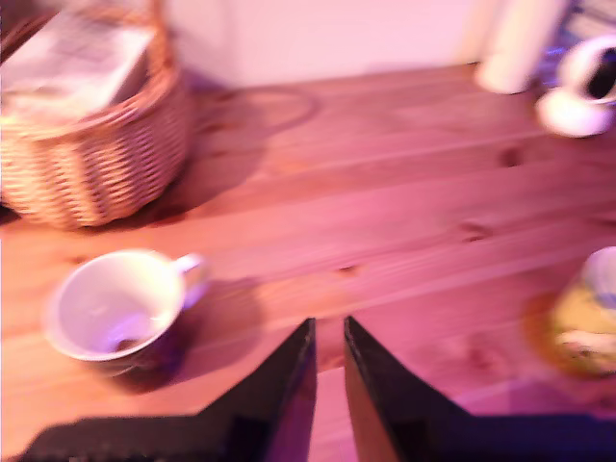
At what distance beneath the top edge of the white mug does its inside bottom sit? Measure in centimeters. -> 7.4 cm
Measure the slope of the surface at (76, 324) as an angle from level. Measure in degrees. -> 83 deg
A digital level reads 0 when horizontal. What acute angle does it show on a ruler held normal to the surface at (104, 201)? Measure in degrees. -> 3 deg
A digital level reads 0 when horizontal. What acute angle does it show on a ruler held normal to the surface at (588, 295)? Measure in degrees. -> 5 deg
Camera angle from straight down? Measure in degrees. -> 41 deg
